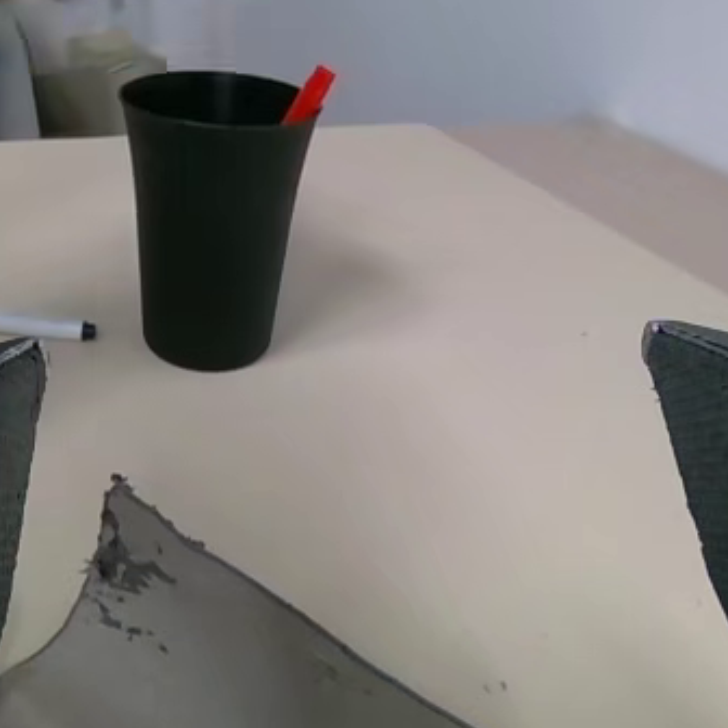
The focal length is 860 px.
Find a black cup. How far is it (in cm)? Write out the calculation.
Position in the image: (230, 295)
Edge pixels: (215, 73), (243, 366)
Size in the image = sqrt((243 - 215)**2 + (366 - 73)**2) = 294 px
True size ~ 13.1 cm
Distance from the camera = focal length * true size / size in the image = 860 * 13.1 / 294 = 38.3 cm
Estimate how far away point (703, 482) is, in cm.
8.9
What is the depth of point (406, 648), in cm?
25.3
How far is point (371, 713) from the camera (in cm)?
22.0
